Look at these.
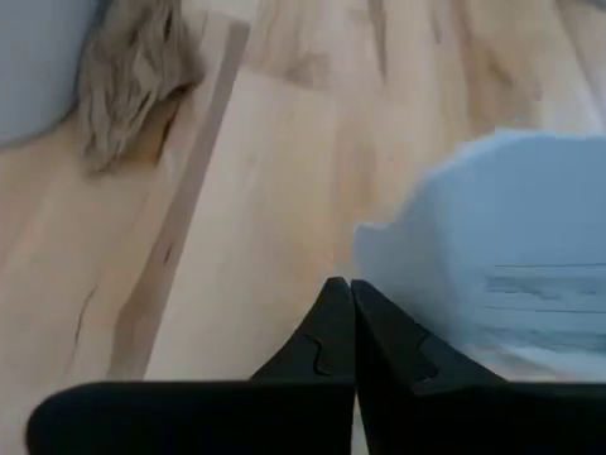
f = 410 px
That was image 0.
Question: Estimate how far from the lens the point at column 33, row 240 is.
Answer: 12.0 cm

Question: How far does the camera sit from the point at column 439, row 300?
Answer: 10.8 cm

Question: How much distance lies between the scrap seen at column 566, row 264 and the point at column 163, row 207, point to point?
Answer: 12.2 cm

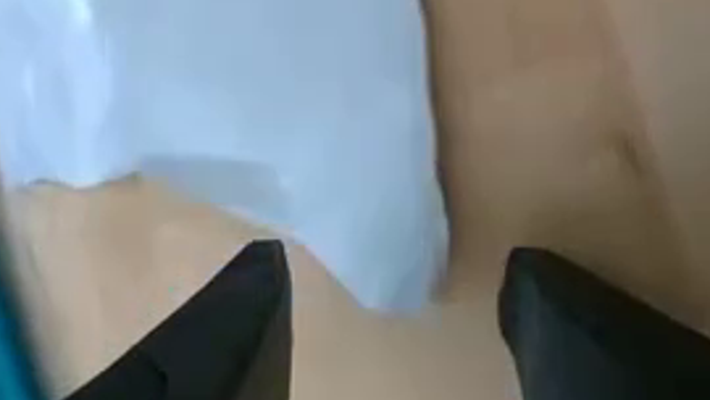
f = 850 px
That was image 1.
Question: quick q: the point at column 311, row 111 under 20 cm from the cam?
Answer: yes

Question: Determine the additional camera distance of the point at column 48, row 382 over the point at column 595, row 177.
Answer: 6.9 cm

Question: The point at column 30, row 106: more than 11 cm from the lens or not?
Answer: yes

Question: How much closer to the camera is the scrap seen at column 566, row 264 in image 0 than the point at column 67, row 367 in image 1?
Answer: 5.5 cm

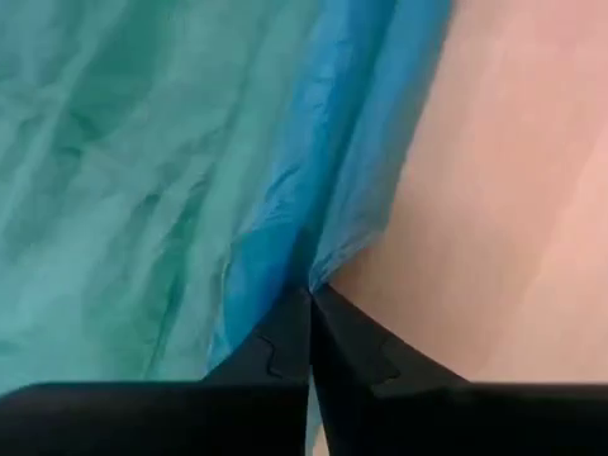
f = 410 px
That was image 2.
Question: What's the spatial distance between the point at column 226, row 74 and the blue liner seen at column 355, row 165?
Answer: 4.6 cm

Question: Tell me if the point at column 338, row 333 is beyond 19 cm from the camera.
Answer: no

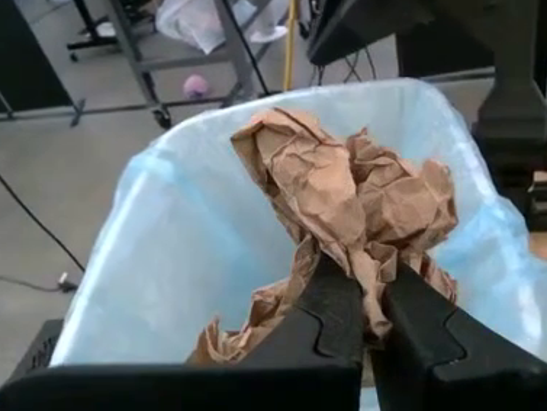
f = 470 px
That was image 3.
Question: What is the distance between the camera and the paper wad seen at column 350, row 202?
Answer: 9.9 cm

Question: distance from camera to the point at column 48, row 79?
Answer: 309.4 cm

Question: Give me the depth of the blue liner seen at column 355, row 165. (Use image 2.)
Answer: 10.8 cm

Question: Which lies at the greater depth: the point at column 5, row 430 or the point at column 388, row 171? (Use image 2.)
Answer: the point at column 388, row 171

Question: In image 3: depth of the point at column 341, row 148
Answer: 10.7 cm

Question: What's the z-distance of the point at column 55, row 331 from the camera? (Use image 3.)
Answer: 89.9 cm

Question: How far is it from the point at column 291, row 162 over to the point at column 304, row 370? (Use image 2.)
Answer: 5.8 cm

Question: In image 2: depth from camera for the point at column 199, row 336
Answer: 11.5 cm

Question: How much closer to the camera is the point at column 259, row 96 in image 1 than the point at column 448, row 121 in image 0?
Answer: 8.2 cm

